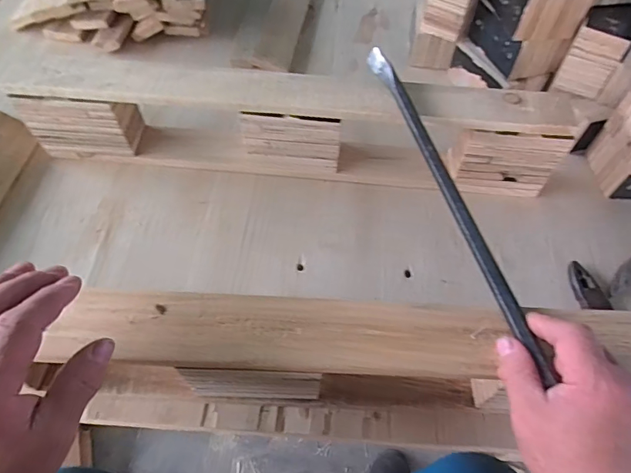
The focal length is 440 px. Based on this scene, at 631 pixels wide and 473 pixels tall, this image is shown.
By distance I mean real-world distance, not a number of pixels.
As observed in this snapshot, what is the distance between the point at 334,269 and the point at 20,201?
41.9 cm

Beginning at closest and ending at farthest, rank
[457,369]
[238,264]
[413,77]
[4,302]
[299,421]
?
[4,302], [457,369], [299,421], [238,264], [413,77]

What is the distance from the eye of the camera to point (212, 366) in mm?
346

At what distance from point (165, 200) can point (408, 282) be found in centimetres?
33.4

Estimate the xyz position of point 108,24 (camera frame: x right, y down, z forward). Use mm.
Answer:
(-353, -360, 769)

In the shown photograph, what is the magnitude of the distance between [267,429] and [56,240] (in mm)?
350

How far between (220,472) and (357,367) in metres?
0.793

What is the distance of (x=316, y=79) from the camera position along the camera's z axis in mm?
543

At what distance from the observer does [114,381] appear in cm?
43.8

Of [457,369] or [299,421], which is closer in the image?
[457,369]

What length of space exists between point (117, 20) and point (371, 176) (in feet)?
1.739

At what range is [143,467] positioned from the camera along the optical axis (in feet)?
3.186

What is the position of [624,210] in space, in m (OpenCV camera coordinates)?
(0.410, -0.034, 0.572)

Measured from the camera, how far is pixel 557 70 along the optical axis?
0.635 m

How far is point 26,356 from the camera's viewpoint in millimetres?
270

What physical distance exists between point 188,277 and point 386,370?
27.5cm

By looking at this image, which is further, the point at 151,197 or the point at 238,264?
the point at 151,197

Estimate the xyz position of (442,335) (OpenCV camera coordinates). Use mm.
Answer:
(104, 81, 356)

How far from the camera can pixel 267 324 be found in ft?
1.184

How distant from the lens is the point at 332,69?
0.758 meters

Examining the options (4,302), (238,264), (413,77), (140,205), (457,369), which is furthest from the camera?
(413,77)

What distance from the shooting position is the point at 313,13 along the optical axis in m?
0.849

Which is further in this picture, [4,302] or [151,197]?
[151,197]
